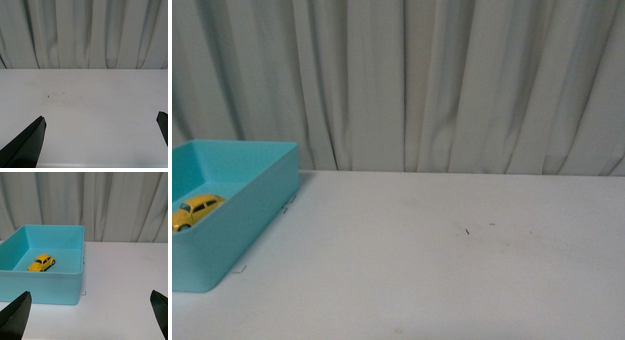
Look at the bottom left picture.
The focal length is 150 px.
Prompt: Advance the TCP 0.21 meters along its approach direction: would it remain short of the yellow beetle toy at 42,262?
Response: Yes.

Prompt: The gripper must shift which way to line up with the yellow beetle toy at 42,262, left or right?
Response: left

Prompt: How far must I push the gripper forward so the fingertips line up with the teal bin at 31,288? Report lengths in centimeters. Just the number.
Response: 18.1

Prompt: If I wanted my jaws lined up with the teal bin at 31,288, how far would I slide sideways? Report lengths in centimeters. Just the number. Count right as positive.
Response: -10.8

